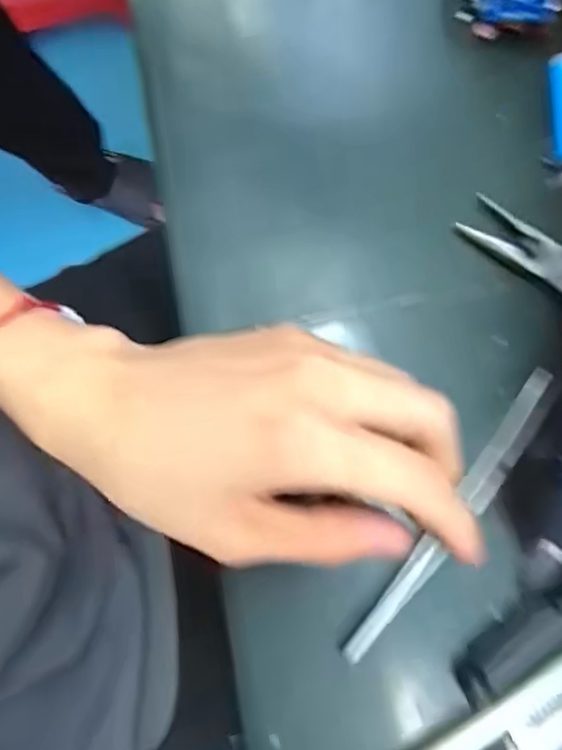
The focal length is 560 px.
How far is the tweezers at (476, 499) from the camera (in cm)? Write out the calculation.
Opposite edges: (552, 374), (352, 664)
True size across the line of sight ≈ 13.0 cm
Size in pixels = √((552 - 352)² + (664 - 374)²) = 352 px
Distance from the camera = focal length · true size / size in pixels = 560 · 13.0 / 352 = 20.7 cm
